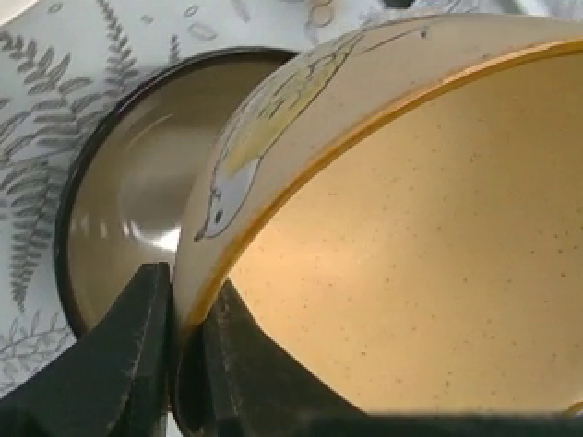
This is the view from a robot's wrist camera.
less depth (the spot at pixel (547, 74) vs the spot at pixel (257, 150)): The spot at pixel (257, 150)
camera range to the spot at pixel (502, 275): 179 millimetres
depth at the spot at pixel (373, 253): 184 millimetres
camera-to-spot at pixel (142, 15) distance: 239 millimetres
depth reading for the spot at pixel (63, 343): 258 millimetres
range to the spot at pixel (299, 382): 88 millimetres
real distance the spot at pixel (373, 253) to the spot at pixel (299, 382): 99 millimetres
